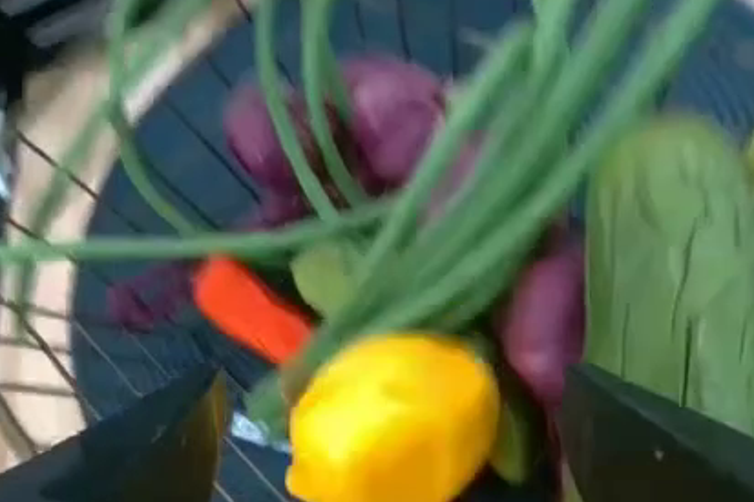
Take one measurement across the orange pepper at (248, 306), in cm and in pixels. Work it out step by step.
Physical size ≈ 2.9 cm
Endpoints: (228, 336), (265, 284)
Size in the image = sqrt((265 - 228)^2 + (336 - 284)^2) = 64 px
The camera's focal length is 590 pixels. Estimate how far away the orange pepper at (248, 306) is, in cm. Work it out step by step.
Distance = focal length * physical size / size in the image = 590 * 2.9 / 64 = 26.7 cm
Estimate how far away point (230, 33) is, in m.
0.385
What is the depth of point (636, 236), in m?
0.126
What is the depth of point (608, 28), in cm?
14.6
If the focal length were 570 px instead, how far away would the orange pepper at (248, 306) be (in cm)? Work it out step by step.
Distance = focal length * physical size / size in the image = 570 * 2.9 / 64 = 25.8 cm
